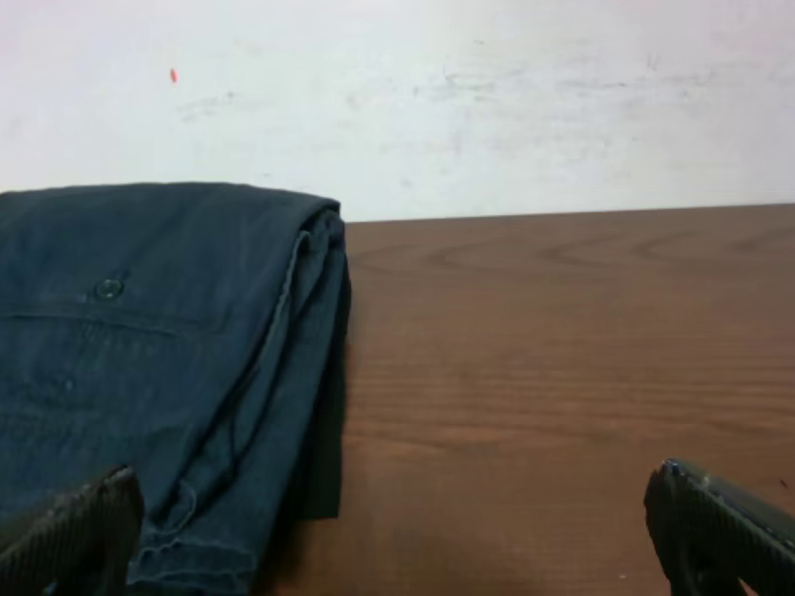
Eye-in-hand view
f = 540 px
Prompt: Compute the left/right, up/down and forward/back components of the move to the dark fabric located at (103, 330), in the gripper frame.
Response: 5.8in left / 2.4in down / 6.4in forward.

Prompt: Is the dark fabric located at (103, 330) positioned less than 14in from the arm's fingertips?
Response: Yes.

